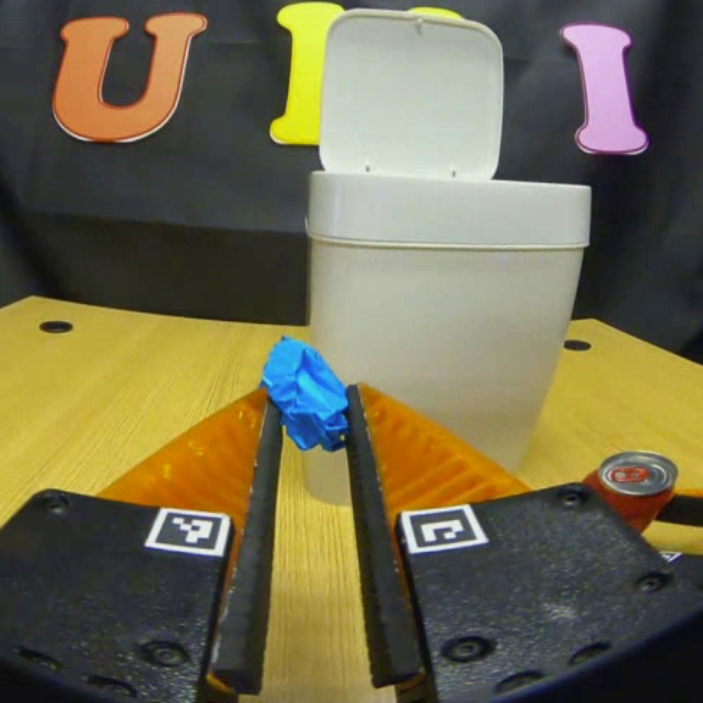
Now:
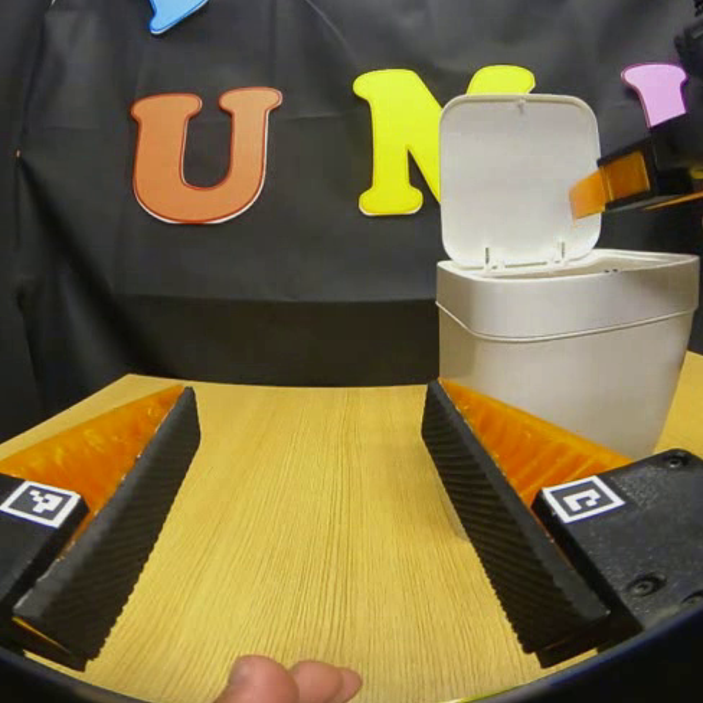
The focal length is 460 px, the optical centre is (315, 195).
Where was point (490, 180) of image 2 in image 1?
[378, 95]
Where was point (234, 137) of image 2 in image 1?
[154, 59]
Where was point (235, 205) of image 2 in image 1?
[147, 125]
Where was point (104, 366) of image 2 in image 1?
[9, 285]
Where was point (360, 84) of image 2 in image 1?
[285, 14]
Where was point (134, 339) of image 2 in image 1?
[38, 257]
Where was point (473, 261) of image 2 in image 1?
[347, 172]
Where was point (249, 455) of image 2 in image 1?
[117, 372]
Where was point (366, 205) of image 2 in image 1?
[277, 133]
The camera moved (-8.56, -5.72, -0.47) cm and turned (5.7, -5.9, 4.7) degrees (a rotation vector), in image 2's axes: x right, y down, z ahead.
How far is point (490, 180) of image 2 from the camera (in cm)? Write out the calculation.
Match in image 1: (378, 95)
Lens distortion: too large to triangulate
Estimated depth: about 45.3 cm
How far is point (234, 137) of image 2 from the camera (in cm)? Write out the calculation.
Match in image 1: (154, 59)
Lens distortion: too large to triangulate
Estimated depth: about 84.6 cm
